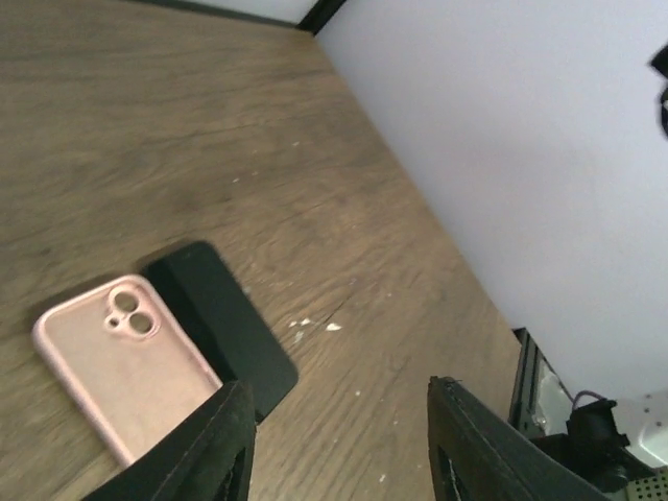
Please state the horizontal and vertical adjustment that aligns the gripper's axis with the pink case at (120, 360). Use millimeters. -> 142 mm left and 101 mm down
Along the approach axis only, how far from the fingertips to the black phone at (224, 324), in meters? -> About 0.200 m
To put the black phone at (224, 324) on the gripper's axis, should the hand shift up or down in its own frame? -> Down
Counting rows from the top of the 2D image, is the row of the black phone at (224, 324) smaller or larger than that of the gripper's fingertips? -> Smaller
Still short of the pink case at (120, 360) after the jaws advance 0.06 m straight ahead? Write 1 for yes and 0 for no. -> 1
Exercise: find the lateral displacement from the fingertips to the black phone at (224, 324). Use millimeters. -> 91 mm left
